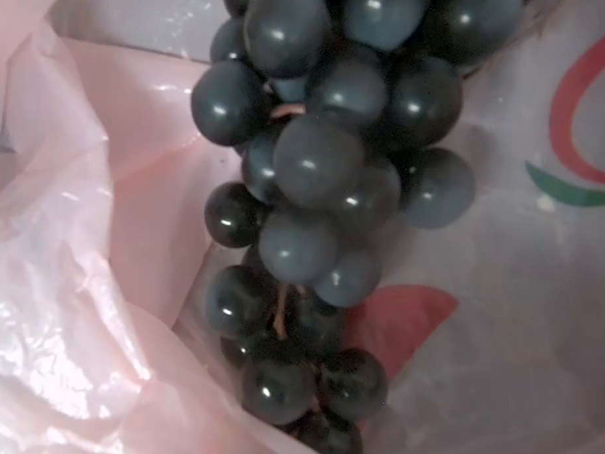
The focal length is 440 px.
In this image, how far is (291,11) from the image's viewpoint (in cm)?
9.7

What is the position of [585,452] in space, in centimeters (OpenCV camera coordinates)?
(7.2, 5.6, 12.3)

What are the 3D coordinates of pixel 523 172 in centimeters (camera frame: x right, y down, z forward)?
(5.8, -1.2, 13.2)

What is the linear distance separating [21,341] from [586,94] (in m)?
0.157

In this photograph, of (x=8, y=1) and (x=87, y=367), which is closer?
(x=87, y=367)

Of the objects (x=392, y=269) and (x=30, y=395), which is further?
(x=392, y=269)

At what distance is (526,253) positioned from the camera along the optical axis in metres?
0.130

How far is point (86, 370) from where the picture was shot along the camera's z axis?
98 millimetres

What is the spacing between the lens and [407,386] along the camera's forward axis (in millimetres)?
131

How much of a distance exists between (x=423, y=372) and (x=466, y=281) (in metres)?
0.027

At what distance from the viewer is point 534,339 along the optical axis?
12.8 cm

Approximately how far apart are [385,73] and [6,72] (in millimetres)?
113

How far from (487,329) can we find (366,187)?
0.058 m

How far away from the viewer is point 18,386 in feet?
0.327

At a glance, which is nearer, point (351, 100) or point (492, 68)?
point (351, 100)

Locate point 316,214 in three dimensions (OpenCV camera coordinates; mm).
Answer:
(2, -2, 102)

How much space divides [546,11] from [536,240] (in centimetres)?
5.7

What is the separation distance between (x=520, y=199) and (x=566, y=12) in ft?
0.153

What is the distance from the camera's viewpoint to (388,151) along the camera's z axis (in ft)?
0.366

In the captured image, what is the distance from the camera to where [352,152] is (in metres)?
0.096

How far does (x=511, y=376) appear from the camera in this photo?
128 millimetres
